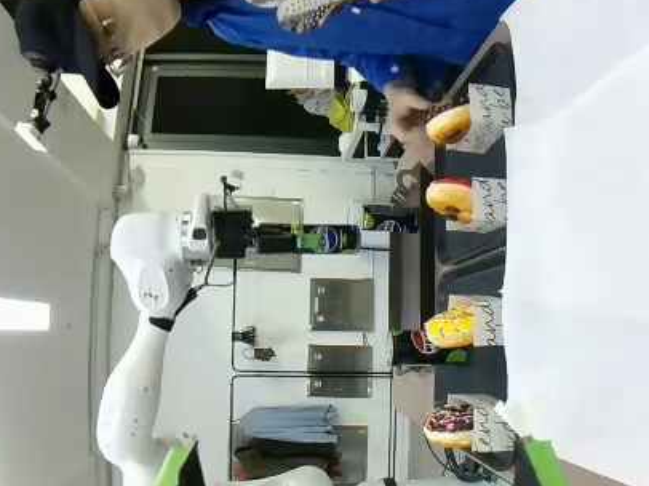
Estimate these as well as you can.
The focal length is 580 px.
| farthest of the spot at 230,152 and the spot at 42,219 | the spot at 230,152 |
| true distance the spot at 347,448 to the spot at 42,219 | 255 cm |
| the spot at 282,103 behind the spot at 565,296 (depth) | 410 cm |
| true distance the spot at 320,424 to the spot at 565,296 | 356 cm |
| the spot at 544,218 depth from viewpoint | 50 cm |
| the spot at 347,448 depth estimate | 391 cm |
